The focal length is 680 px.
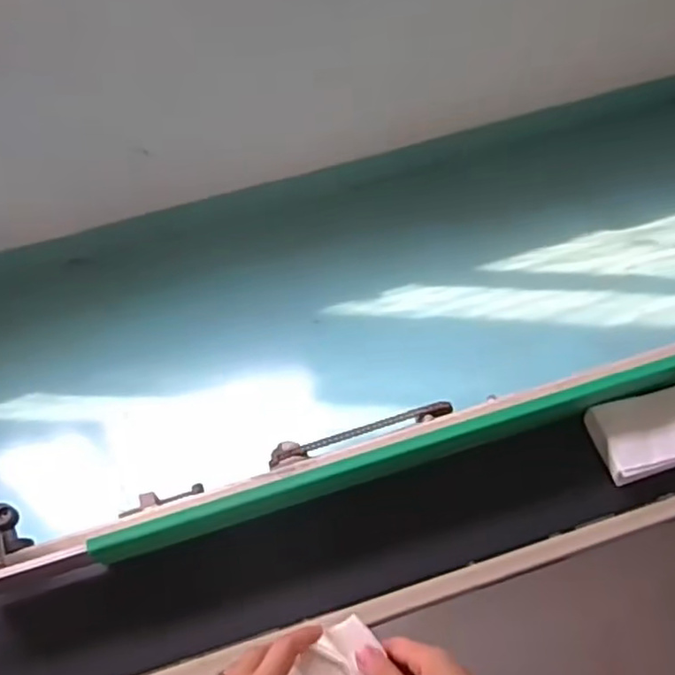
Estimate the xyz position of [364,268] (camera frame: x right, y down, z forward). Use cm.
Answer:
(7.3, -18.1, 198.7)

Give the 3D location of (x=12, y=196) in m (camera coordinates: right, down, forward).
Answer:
(-0.873, -0.361, 1.869)

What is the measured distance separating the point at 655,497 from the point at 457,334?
1188mm

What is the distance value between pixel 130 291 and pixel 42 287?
24.4 centimetres

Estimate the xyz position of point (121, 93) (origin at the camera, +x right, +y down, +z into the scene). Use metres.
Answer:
(-0.562, -0.615, 1.840)

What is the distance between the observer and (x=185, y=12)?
5.820ft

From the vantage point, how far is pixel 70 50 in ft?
5.770

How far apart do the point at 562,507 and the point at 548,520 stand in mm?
19

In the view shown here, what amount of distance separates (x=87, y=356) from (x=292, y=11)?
1.114 m

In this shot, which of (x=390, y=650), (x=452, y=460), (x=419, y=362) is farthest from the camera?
(x=419, y=362)

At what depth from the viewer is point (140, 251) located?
200.6cm

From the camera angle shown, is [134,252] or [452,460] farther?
[134,252]

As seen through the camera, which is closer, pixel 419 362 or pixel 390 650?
pixel 390 650

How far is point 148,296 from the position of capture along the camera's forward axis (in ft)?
6.724

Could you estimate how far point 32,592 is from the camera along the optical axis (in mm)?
594

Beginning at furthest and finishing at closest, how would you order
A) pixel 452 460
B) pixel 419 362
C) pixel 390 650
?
1. pixel 419 362
2. pixel 452 460
3. pixel 390 650

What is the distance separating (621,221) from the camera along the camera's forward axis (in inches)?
83.95

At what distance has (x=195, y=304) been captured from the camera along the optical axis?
2054 millimetres

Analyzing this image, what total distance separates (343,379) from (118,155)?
0.859 meters

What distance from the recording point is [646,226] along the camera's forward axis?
7.043 ft

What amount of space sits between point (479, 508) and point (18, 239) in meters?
1.646

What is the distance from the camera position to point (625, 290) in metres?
1.933
